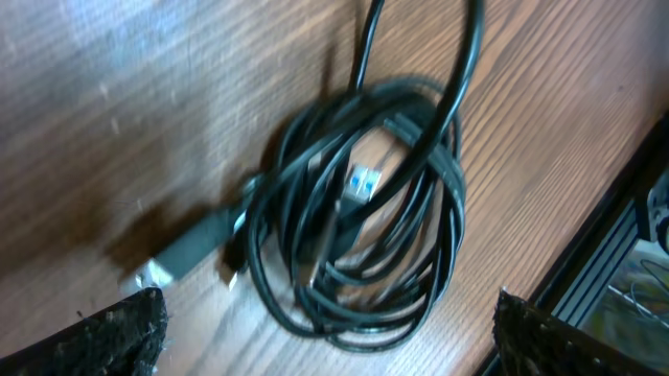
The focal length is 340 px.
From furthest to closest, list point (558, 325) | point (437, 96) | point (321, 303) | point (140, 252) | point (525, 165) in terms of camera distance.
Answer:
point (525, 165) → point (437, 96) → point (321, 303) → point (140, 252) → point (558, 325)

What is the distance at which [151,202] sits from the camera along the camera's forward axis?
0.118 metres

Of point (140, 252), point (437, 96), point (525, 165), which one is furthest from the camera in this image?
point (525, 165)

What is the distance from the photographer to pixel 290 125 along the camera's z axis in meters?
0.125

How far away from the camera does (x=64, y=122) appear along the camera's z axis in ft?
0.333

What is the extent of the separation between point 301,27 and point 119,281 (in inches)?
4.53

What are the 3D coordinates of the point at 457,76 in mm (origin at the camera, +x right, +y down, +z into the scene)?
(30, -27, 83)

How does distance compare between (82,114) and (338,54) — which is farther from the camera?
(338,54)

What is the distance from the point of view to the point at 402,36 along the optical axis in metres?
0.157

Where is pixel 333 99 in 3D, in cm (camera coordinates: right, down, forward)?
(-0.1, -3.5, 13.4)

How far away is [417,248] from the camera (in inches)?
7.61

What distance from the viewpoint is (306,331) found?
0.471 ft

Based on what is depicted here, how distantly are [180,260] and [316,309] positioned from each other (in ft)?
0.196

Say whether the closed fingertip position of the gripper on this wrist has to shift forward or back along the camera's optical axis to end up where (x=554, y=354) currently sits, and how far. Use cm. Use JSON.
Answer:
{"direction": "back", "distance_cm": 2.4}

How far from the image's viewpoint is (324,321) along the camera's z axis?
147 mm

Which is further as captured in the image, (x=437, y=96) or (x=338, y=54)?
(x=437, y=96)

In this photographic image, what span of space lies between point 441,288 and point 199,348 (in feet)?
0.392

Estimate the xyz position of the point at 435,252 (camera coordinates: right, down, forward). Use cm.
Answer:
(5.4, 3.4, 18.2)

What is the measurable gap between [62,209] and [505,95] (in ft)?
0.727

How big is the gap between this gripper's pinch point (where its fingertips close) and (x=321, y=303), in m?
0.049

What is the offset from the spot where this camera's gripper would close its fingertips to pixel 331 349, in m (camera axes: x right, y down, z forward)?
(-0.001, 0.050, 0.081)

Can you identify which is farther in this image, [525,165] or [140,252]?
[525,165]

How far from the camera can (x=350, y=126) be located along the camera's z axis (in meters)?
0.107

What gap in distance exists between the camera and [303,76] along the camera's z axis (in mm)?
137

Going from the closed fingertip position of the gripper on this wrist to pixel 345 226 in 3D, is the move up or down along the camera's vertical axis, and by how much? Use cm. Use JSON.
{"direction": "up", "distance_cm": 2.0}

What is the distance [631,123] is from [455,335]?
0.834ft

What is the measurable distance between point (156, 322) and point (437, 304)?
0.172m
